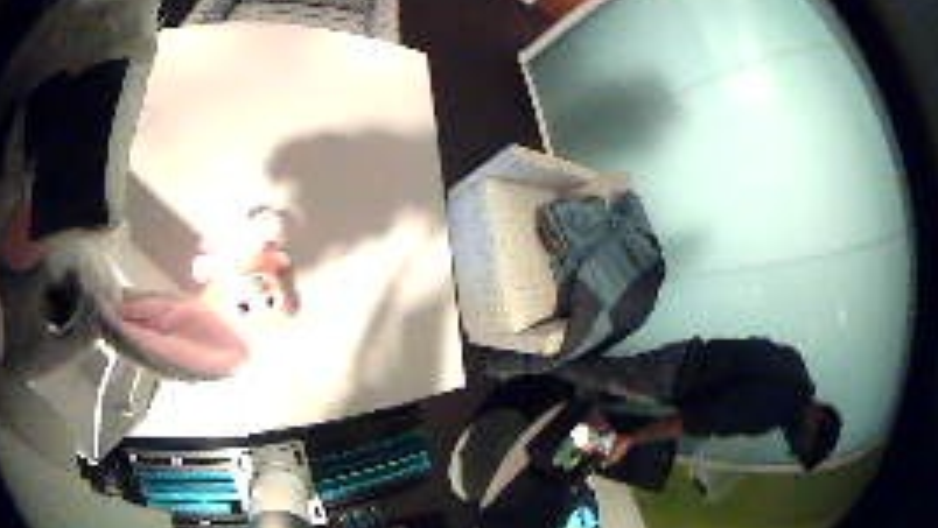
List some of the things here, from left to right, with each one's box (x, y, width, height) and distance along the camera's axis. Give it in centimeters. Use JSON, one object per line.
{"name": "small white figurine", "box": [192, 206, 106, 109], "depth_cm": 29.7}
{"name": "white armchair", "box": [448, 143, 175, 214], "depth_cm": 102.7}

